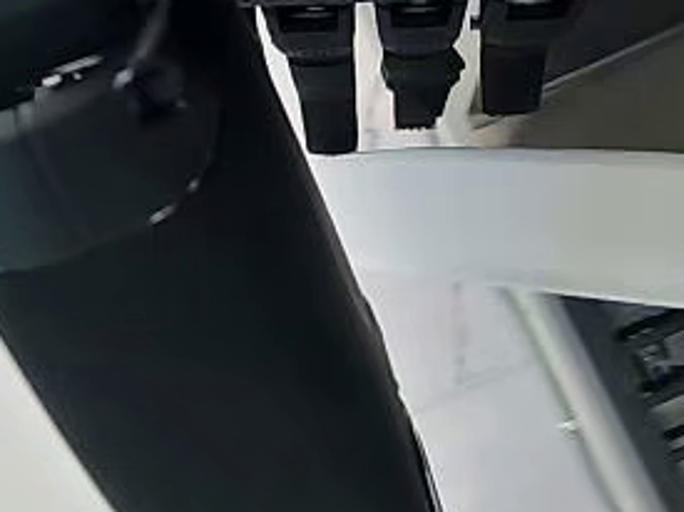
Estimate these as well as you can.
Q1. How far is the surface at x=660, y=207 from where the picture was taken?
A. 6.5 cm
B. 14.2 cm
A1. B

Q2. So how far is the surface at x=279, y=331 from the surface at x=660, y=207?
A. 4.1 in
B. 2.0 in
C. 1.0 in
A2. A

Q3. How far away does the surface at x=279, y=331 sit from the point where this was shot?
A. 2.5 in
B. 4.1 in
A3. A

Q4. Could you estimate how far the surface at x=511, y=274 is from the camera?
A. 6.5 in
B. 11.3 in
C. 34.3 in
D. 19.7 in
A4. A

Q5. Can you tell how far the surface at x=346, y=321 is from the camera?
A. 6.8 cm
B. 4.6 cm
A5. A

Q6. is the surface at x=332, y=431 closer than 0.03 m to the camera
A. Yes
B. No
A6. B

